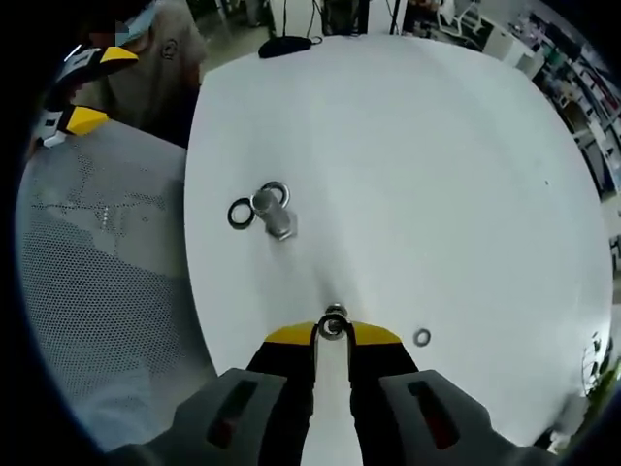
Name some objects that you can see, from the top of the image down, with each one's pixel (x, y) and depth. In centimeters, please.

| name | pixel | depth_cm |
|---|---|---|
| silver metal bolt | [281, 223] | 17.4 |
| silver metal bolt | [331, 329] | 11.7 |

